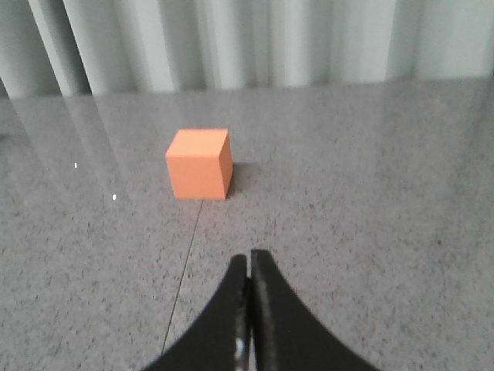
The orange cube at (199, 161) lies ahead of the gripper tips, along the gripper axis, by 29.4 cm.
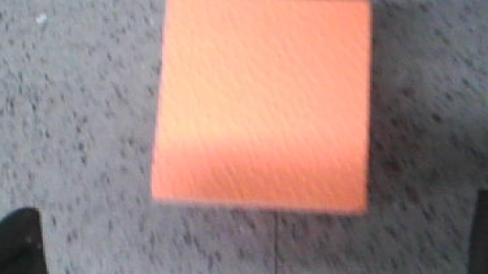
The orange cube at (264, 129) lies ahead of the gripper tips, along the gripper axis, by 6.5 cm.
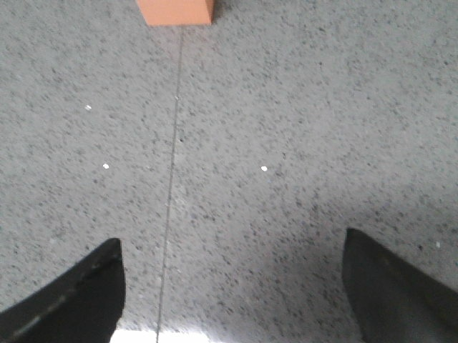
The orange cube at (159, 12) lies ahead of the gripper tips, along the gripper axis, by 24.4 cm.
